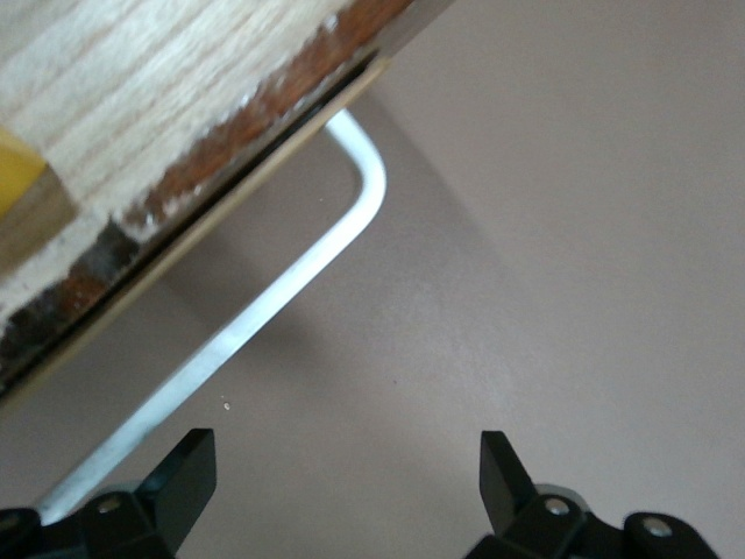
Query: vertical offset of the yellow block at (21, 165) from the tool axis in the tool frame? Round it.
Result: 0.10 meters up
Query: Determine if the yellow block at (21, 165) is positioned left of the end effector.
Result: yes
